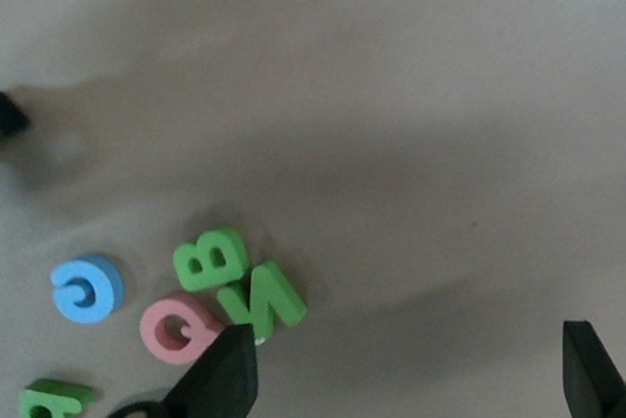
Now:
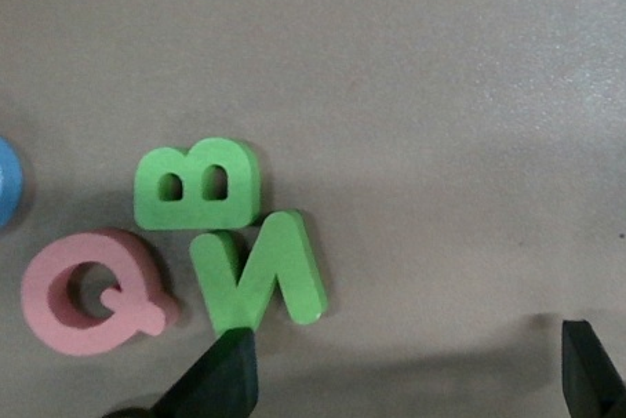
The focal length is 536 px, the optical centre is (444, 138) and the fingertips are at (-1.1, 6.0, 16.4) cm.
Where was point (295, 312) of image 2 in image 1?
[285, 319]
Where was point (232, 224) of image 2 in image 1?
[234, 277]
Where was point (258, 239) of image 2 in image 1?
[251, 283]
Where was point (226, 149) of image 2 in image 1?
[216, 237]
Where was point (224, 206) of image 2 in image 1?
[226, 269]
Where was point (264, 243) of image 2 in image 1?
[255, 285]
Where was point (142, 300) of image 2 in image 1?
[203, 329]
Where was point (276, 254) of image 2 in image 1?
[264, 289]
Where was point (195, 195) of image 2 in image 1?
[208, 266]
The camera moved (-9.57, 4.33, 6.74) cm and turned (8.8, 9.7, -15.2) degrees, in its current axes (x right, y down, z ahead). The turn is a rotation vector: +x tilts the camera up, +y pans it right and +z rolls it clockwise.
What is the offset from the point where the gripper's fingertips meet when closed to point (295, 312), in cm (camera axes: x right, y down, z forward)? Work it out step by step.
Match in image 1: (285, 319)
Lens distortion: small
Corrected for the turn = (285, 319) rotated by (-8.8, -9.7, 15.2) degrees = (105, 365)
Parallax in x = 105 - 295 = -190 px
Pixels from centre = 105 - 444 = -339 px
Depth = (focal length * move right - pixels from centre * move ahead) / parallax = (536 * (-9.57) - (-339) * 6.74) / (-190) = (-5129.52 - (-2284.86)) / (-190) = -2844.66 / (-190) = 15.0 cm
Right of the camera = (x - centre x) * depth / focal length = (295 - 444) * 15.0 / 536 = -4.2 cm
Down from the camera = (y - centre y) * depth / focal length = (312 - 138) * 15.0 / 536 = 4.9 cm
Offset = (right, down, depth) - fingertips = (-4.2, 4.9, 15.0) - (-1.1, 6.0, 16.4) = (-3.1, -1.1, -1.4) cm
Between the fingers? maybe
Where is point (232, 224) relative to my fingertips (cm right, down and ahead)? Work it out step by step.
Match in image 1: (234, 277)
Lens distortion: small
Corrected for the turn = (234, 277) rotated by (-8.8, -9.7, 15.2) degrees = (61, 303)
Parallax in x = 61 - 232 = -171 px
Pixels from centre = 61 - 444 = -383 px
Depth = (focal length * move right - pixels from centre * move ahead) / parallax = (536 * (-9.57) - (-383) * 6.74) / (-171) = (-5129.52 - (-2581.42)) / (-171) = -2548.1 / (-171) = 14.9 cm
Right of the camera = (x - centre x) * depth / focal length = (232 - 444) * 14.9 / 536 = -5.9 cm
Down from the camera = (y - centre y) * depth / focal length = (224 - 138) * 14.9 / 536 = 2.4 cm
Offset = (right, down, depth) - fingertips = (-5.9, 2.4, 14.9) - (-1.1, 6.0, 16.4) = (-4.8, -3.6, -1.5) cm
Between the fingers? no
